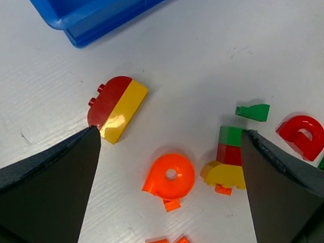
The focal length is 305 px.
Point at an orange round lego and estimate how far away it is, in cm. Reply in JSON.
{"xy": [170, 176], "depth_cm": 32.3}
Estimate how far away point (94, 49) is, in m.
0.33
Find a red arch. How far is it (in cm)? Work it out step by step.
Position in the image: (302, 136)
Edge pixels: (288, 118), (321, 151)
Size in pixels = sqrt((321 - 288)^2 + (151 - 118)^2) = 47 px
True size: about 5.1 cm
Distance from the camera = focal length * true size / size in pixels = 305 * 5.1 / 47 = 33.1 cm
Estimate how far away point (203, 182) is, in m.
0.33
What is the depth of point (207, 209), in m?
0.33
